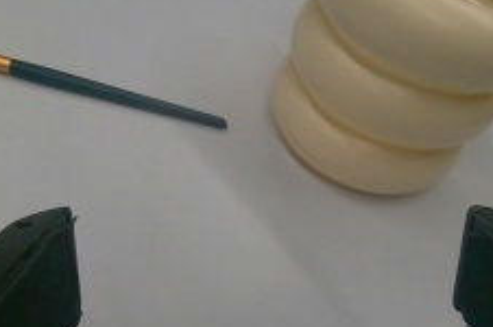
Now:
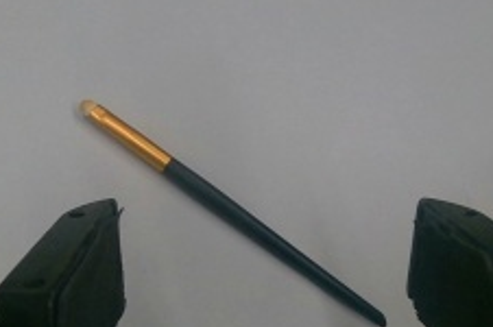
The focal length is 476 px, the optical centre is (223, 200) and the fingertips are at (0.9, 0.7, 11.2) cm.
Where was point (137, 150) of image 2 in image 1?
out of view
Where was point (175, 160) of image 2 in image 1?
[15, 60]
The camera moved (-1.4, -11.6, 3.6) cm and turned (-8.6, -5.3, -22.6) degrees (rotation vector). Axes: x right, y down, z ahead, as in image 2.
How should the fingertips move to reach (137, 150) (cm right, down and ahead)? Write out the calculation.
In image 1: out of view, so can't triangulate
Estimated depth ≈ 18.0 cm
Right of the camera = (x − centre x) × depth / focal length = (137 − 223) × 18.0 / 476 = -3.3 cm
Down from the camera = (y − centre y) × depth / focal length = (150 − 200) × 18.0 / 476 = -1.9 cm
Offset = (right, down, depth) − fingertips = (-3.3, -1.9, 18.0) − (0.9, 0.7, 11.2) = (-4.2, -2.6, 6.8) cm
Between the fingers? no
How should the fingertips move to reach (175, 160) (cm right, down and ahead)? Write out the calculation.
In image 1: (15, 60)
Lens distortion: small
Without the rotation = (15, 60) rotated by (8.6, 5.3, 22.6) degrees = (138, -80)
Disparity in y = -80 − 160 = -240 px
Pixels from centre = -80 − 200 = -280 px
Depth = (focal length × move down − pixels from centre × move ahead) / disparity = (476 × (-11.6) − (-280) × 3.6) / (-240) = (-5521.6 − (-1008)) / (-240) = -4513.6 / (-240) = 18.8 cm
Right of the camera = (x − centre x) × depth / focal length = (175 − 223) × 18.8 / 476 = -1.9 cm
Down from the camera = (y − centre y) × depth / focal length = (160 − 200) × 18.8 / 476 = -1.6 cm
Offset = (right, down, depth) − fingertips = (-1.9, -1.6, 18.8) − (0.9, 0.7, 11.2) = (-2.8, -2.3, 7.6) cm
Between the fingers? no
